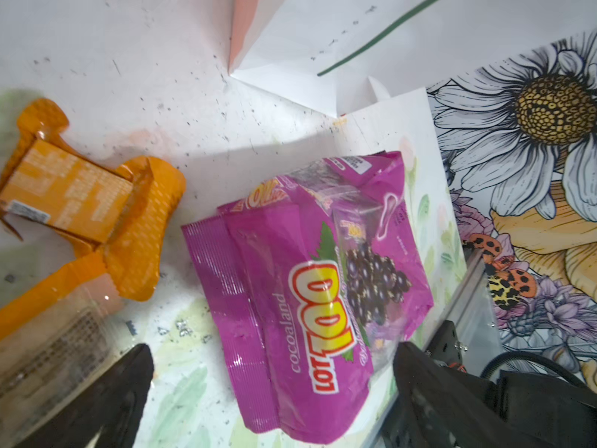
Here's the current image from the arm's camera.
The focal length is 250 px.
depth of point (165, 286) 14.5 cm
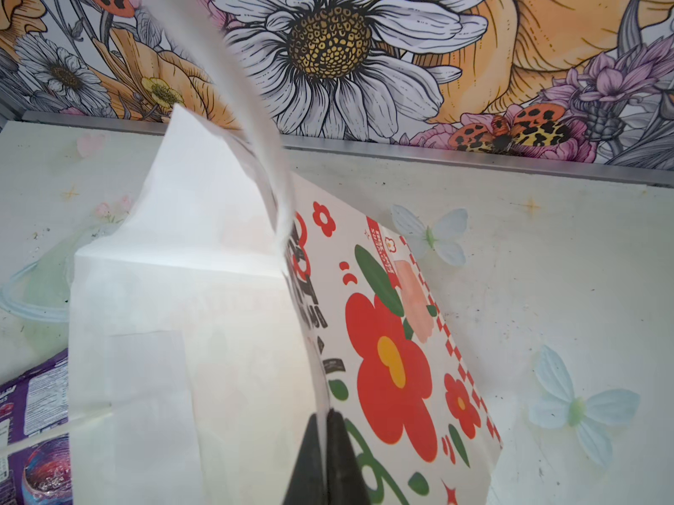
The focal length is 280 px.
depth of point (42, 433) 29.3 cm
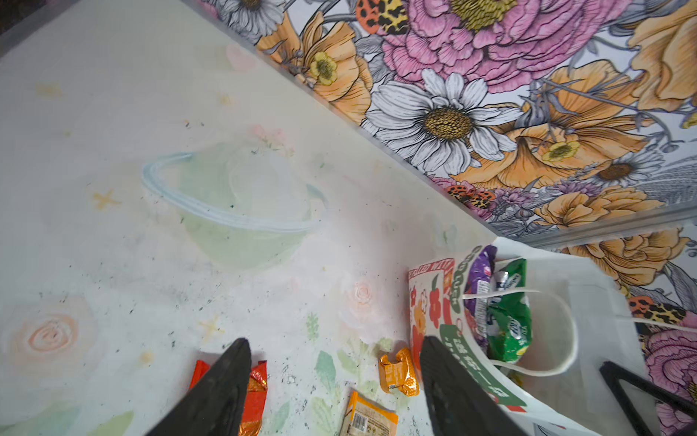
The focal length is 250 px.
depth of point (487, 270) 31.6 cm
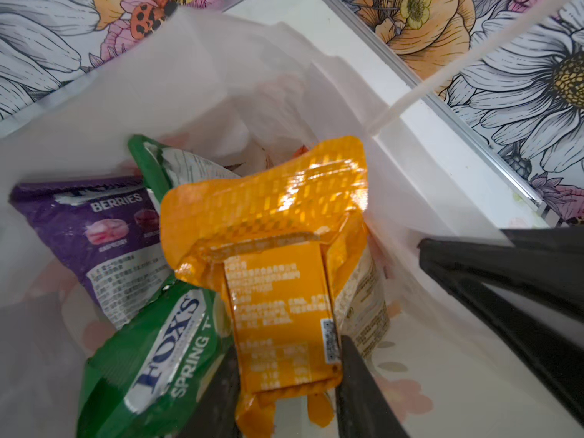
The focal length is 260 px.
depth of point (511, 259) 7.9 cm
